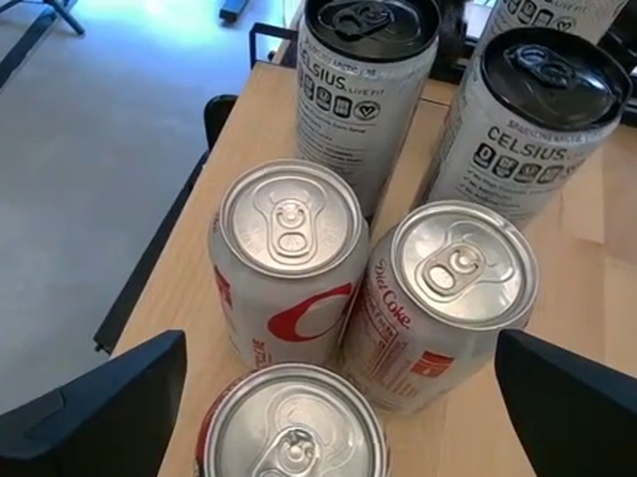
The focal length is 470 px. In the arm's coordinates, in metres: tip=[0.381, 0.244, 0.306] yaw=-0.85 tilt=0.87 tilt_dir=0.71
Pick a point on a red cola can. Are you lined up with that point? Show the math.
Red cola can: pixel (290, 452)
Going straight down, the gripper lands at: (322, 397)
Error right in the picture: about -0.010 m
Error up in the picture: about -0.016 m
Picture right, in the arm's axes = (cos(yaw), sin(yaw)) = (cos(-0.85), sin(-0.85)) = (0.660, -0.751)
Picture up, in the arm's axes = (-sin(yaw), cos(yaw)) = (0.751, 0.660)
Move = error right * picture right + error up * picture up = -0.010 * (0.660, -0.751) + (-0.016) * (0.751, 0.660) = (-0.019, -0.003) m
New position = tip + move = (0.381, 0.244) + (-0.019, -0.003) = (0.362, 0.241) m
Length of the move = sqrt((-0.019)^2 + (-0.003)^2) = 0.019 m
Lined up (within 0.02 m)? 0.019 < 0.02, so yes
